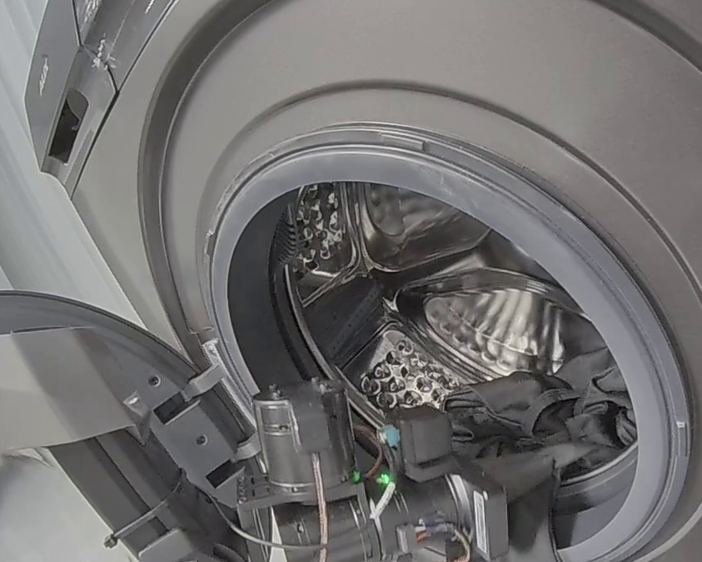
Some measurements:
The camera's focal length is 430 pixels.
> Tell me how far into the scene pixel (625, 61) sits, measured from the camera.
approximately 105 millimetres
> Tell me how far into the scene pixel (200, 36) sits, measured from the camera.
approximately 194 millimetres
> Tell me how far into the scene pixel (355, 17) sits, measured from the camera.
approximately 153 millimetres
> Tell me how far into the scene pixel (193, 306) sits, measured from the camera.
approximately 353 millimetres
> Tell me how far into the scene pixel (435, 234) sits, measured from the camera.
approximately 534 millimetres
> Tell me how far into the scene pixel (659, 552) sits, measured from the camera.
approximately 173 millimetres
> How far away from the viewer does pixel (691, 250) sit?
approximately 117 millimetres
